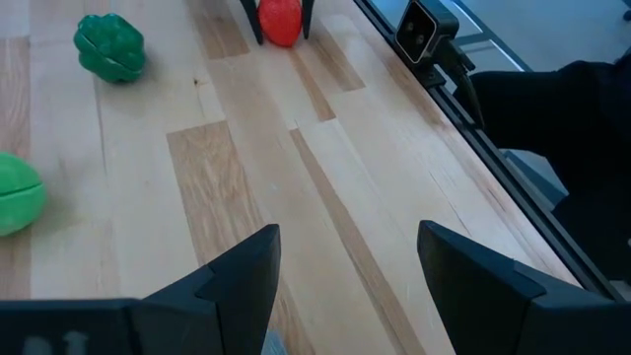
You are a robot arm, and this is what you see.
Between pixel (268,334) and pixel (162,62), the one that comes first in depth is pixel (268,334).
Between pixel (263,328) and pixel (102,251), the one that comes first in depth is pixel (263,328).
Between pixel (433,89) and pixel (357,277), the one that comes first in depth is pixel (357,277).
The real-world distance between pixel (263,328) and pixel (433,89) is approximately 29 cm.
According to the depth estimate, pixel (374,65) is 32 cm from the camera.
